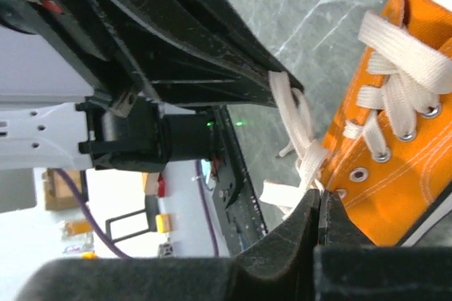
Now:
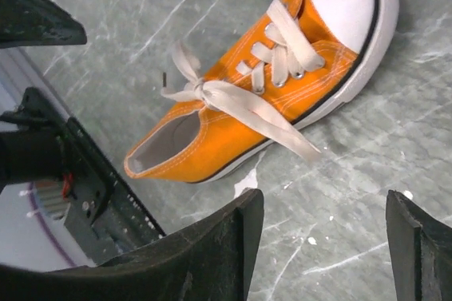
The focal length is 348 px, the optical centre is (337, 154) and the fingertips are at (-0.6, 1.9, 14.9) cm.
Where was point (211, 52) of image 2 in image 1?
[334, 75]
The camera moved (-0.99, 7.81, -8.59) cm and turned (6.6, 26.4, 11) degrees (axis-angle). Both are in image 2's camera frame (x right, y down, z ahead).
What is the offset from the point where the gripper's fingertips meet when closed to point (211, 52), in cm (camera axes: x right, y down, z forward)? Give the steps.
In image 1: (334, 75)
Lens distortion: small
Corrected for the turn = (334, 75) rotated by (-6.6, -26.4, -11) degrees = (150, 128)
Parallax in y = 128 − 52 = 76 px
Pixels from centre = 128 − 154 = -26 px
Depth = (focal length × move down − pixels from centre × move ahead) / parallax = (348 × 7.81 − (-26) × (-8.59)) / 76 = (2717.88 − 223.34) / 76 = 2494.54 / 76 = 32.8 cm
Right of the camera ≈ -12.1 cm
Down from the camera ≈ -9.8 cm
Offset = (right, down, depth) − fingertips = (-12.1, -9.8, 32.8) − (-0.6, 1.9, 14.9) = (-11.5, -11.7, 17.9) cm
Is that point where the fingertips would close? no
